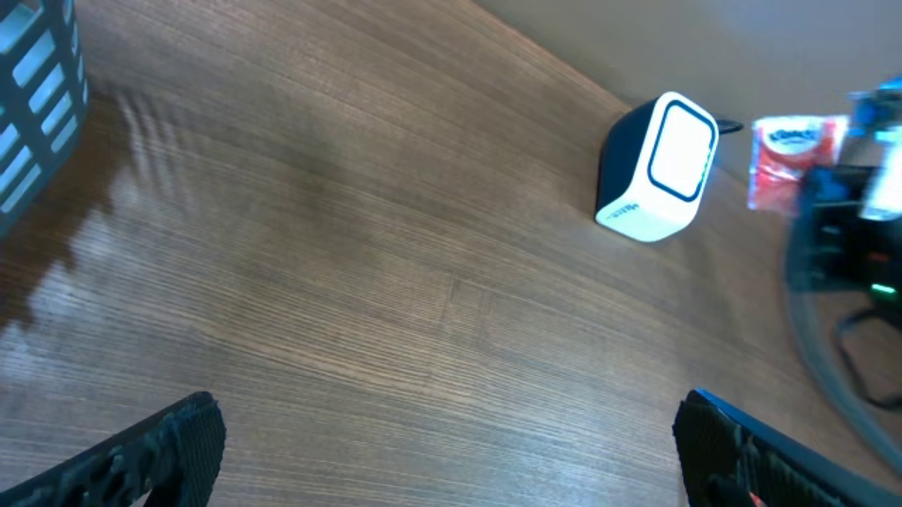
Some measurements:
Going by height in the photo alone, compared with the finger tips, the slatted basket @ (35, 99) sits higher.
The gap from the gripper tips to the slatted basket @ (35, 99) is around 8.9 in.
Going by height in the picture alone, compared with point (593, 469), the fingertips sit higher.
